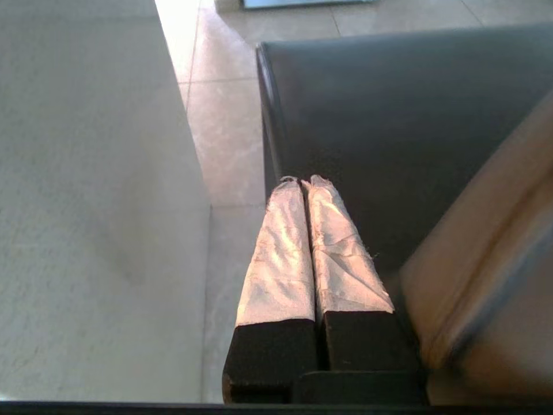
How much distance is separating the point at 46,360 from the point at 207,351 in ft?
1.95

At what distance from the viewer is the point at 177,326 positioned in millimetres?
607

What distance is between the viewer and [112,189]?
37.1cm

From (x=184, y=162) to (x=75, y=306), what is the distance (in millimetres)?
482

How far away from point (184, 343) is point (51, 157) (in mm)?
470

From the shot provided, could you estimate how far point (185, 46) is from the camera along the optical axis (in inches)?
63.69

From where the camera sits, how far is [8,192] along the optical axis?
0.21m

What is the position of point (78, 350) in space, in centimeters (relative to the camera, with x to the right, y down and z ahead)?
(-15.6, 11.2, 28.7)

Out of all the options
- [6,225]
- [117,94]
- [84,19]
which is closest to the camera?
[6,225]

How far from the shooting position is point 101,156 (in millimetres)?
346

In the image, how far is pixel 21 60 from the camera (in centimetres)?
23.4

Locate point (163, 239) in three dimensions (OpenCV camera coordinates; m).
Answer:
(-0.168, 0.047, 0.548)

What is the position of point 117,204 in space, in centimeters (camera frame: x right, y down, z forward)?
(-16.4, -0.3, 38.3)

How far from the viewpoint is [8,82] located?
0.723 ft

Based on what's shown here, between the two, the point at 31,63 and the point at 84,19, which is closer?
the point at 31,63

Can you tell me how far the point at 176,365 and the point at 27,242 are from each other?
0.42m

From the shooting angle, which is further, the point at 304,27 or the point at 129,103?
the point at 304,27

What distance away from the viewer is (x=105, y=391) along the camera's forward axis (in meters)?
0.33

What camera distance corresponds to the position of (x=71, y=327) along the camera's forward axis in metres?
0.28

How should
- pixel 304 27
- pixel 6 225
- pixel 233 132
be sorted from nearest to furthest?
pixel 6 225 < pixel 233 132 < pixel 304 27

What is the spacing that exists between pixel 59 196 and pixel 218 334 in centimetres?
62.3

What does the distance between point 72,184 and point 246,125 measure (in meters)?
1.01

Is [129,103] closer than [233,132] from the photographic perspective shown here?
Yes
